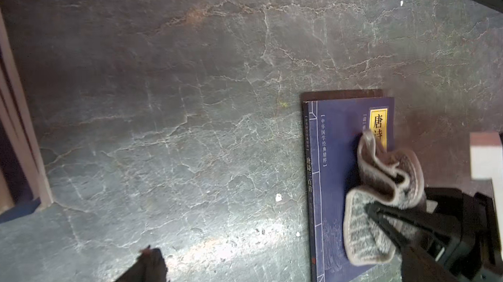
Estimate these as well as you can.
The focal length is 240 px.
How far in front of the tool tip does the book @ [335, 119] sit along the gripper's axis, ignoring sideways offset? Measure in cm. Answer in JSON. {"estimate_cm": 16.0}
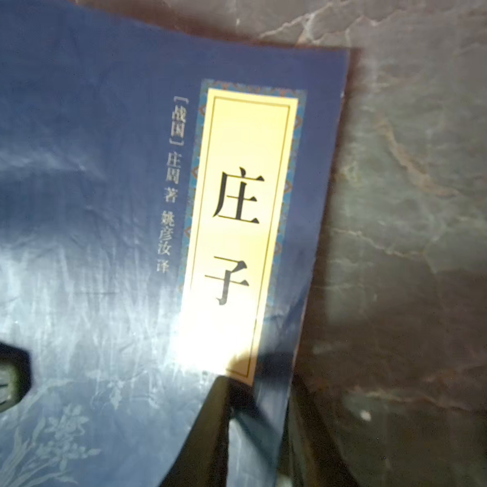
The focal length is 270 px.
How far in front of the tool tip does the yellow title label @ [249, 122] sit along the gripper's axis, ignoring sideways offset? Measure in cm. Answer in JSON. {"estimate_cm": 3.1}
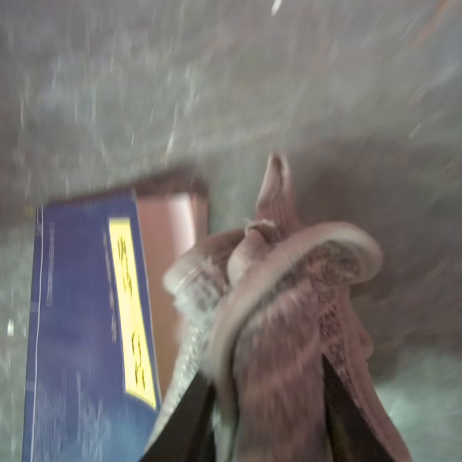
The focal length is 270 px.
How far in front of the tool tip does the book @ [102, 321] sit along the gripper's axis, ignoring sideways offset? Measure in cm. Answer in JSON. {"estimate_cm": 6.0}
